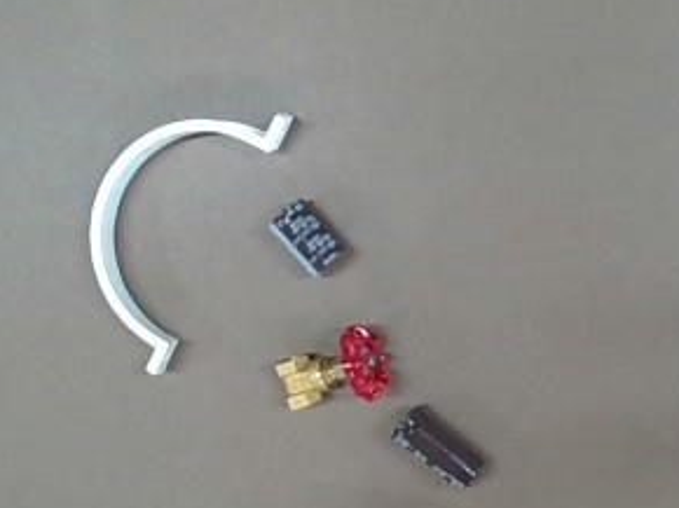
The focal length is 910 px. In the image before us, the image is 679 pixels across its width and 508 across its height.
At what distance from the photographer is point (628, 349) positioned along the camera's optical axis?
2.000 ft

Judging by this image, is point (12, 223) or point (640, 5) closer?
point (640, 5)

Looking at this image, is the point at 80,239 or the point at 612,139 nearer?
the point at 612,139

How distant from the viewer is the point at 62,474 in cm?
67.4

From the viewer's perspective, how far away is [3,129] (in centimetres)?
66.5

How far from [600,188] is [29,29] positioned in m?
0.405

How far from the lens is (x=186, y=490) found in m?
0.661

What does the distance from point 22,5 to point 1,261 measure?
0.176m

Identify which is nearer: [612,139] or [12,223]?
[612,139]

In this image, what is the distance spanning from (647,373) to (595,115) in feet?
0.587

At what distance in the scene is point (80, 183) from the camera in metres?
0.659

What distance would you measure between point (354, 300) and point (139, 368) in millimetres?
164

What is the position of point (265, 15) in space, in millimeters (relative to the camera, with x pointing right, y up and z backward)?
(-48, 158, -634)

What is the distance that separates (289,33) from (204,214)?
0.135 meters

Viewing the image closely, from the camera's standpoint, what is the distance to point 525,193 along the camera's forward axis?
61.5cm

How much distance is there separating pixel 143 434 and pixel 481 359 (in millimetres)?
250

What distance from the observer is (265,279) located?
644 mm

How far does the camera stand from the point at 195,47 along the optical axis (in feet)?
2.106

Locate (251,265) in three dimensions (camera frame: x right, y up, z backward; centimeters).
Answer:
(-6.0, -1.0, -64.5)

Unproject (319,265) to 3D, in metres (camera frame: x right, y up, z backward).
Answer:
(-0.012, -0.009, -0.612)

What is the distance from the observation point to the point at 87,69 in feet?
2.144
